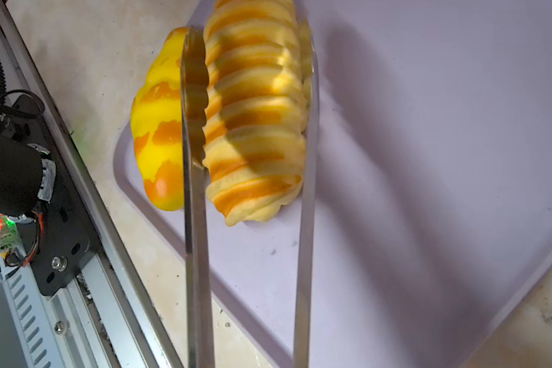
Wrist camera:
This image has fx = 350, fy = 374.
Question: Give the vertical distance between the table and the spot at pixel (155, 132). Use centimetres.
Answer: approx. 4.0 cm

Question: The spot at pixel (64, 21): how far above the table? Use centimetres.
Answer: approx. 0.0 cm

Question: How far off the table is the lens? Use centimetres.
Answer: approx. 20.6 cm

